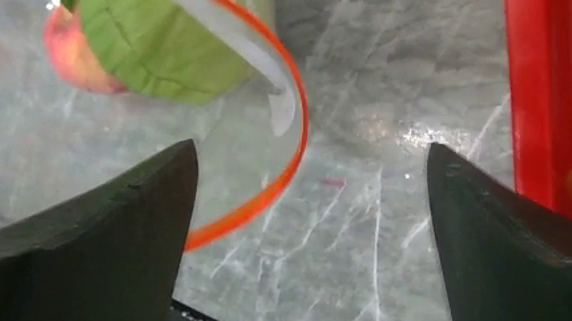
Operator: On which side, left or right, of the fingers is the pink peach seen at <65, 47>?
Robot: Left
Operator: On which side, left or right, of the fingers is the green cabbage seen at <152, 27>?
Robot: Left
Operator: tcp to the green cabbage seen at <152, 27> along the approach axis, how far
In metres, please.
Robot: 0.089 metres
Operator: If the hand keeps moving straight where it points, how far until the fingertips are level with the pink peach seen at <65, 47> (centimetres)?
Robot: 12.3 centimetres
